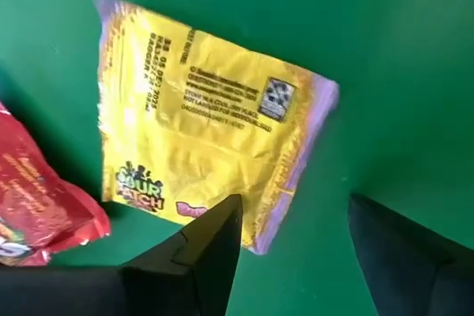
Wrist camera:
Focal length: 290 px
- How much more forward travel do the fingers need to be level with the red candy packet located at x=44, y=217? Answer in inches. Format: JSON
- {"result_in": 0.4}
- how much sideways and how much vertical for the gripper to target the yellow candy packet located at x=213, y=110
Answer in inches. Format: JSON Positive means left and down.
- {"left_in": 1.2, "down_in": -1.5}
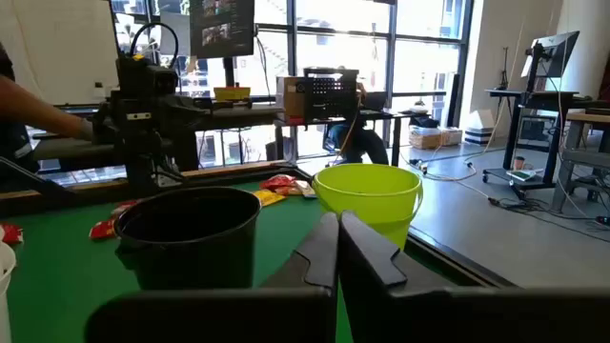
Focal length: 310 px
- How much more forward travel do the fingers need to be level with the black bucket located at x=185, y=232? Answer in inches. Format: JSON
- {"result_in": 9.8}
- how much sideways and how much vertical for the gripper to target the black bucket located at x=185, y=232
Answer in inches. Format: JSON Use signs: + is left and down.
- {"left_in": 6.8, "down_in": 6.2}
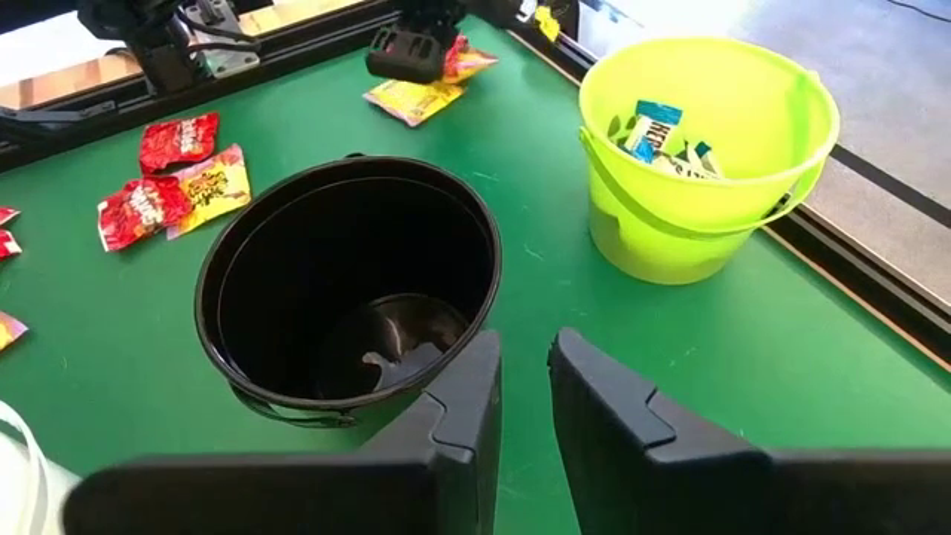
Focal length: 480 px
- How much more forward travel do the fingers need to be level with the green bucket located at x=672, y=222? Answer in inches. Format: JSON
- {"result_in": 6.8}
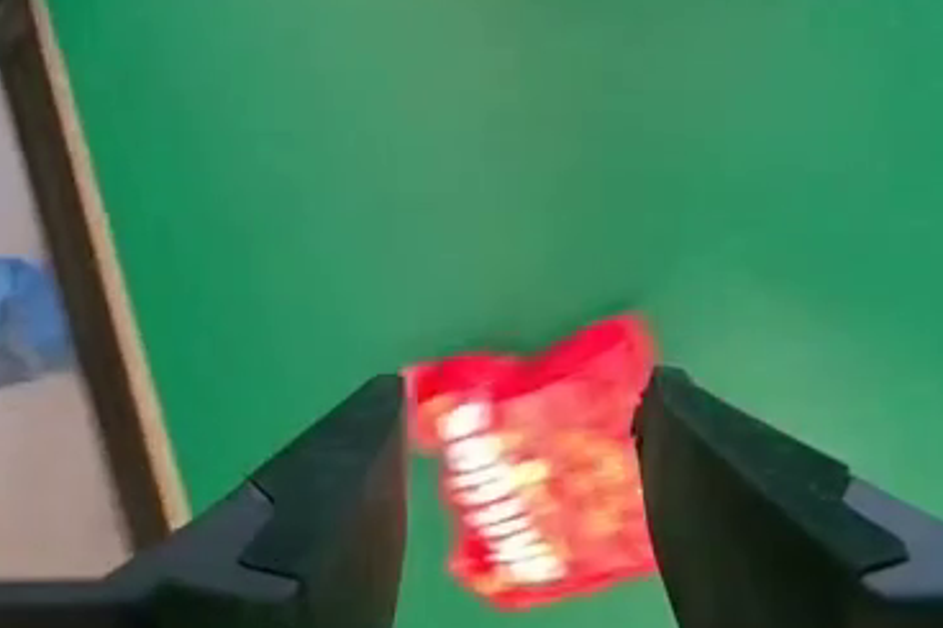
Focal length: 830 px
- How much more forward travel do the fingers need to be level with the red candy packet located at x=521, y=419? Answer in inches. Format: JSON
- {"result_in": 3.9}
